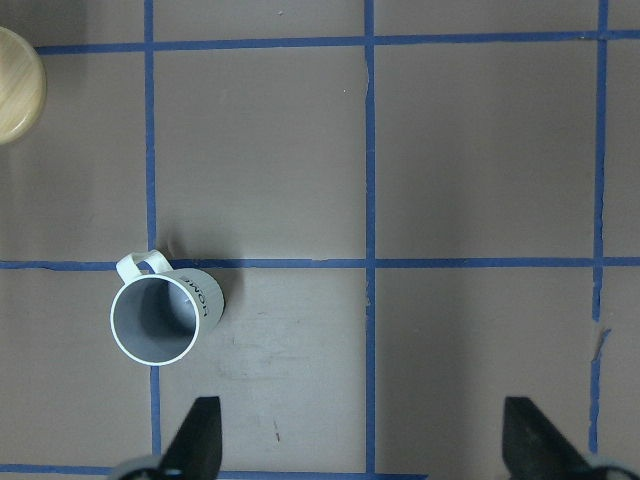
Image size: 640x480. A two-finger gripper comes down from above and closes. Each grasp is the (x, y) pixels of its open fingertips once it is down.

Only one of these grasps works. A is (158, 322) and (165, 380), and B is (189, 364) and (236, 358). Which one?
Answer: A

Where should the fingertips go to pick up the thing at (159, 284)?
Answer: [[183, 360], [186, 268]]

